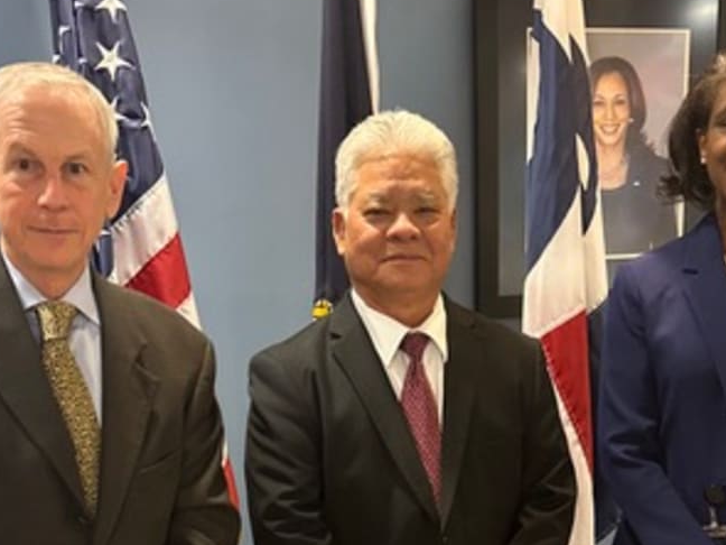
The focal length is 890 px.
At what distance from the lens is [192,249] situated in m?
2.16

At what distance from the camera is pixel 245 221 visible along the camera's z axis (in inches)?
85.6

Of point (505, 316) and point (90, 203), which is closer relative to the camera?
point (90, 203)

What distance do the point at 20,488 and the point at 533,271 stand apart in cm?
106

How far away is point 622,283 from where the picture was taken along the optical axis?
1.61m

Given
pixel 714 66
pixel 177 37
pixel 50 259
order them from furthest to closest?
pixel 177 37, pixel 714 66, pixel 50 259

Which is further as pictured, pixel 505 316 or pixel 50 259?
pixel 505 316

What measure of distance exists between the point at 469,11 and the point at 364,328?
42.9 inches

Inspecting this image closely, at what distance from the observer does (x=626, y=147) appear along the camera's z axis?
2.29 metres

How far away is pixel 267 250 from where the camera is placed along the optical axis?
219cm

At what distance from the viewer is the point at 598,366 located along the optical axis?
1.83 m

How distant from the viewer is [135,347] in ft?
4.24

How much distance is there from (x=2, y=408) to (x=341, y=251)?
573mm

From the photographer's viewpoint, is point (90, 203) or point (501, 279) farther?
point (501, 279)

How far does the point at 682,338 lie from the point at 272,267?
1.04 metres

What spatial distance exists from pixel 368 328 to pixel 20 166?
58cm

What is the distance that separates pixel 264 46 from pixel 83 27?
490 mm

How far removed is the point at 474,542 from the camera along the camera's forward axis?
4.62ft

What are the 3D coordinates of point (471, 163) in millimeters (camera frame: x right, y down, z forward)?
(273, -275, 2245)

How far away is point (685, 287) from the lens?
1541 mm

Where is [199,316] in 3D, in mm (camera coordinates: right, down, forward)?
(-400, 109, 2184)

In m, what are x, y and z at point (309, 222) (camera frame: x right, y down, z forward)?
(-0.13, -0.12, 2.20)

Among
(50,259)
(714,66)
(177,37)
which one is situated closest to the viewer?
(50,259)
